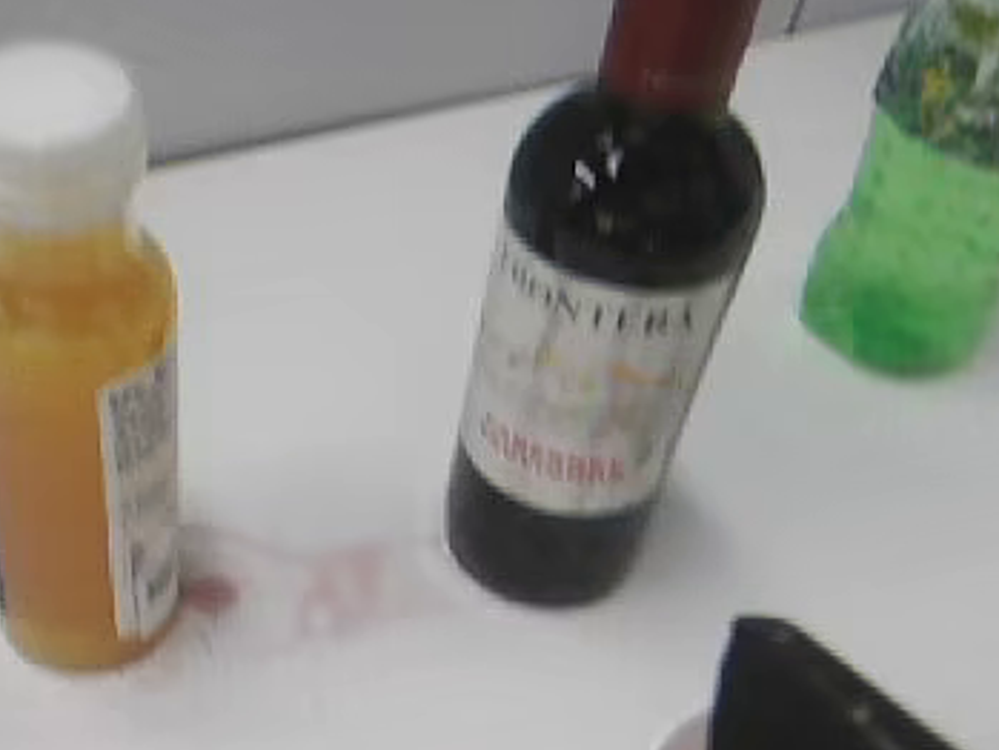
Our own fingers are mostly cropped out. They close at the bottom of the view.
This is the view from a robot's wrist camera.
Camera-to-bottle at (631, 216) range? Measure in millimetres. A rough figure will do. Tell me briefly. Somewhere near 309 millimeters.
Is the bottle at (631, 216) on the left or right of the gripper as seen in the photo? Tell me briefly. The bottle at (631, 216)? right.
